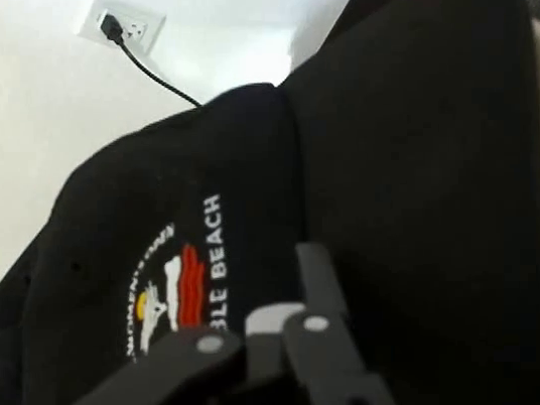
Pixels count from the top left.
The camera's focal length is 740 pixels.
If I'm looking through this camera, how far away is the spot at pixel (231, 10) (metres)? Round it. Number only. 1.13
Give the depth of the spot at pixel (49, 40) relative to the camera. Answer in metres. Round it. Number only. 1.02
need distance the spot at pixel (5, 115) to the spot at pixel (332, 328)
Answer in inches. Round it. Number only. 40
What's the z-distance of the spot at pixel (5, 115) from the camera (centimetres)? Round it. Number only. 106
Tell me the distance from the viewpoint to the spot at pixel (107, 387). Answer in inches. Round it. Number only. 4
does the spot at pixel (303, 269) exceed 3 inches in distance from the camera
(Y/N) Y
